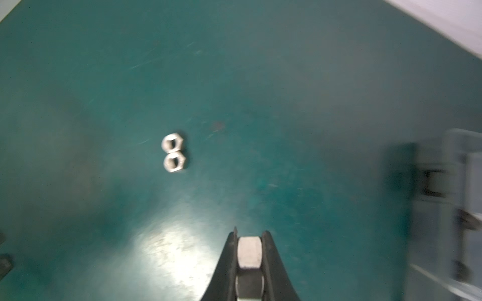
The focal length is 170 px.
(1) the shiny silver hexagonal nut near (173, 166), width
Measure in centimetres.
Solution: Approximately 2.8 cm.
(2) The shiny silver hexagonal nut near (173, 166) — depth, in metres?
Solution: Around 0.230 m.
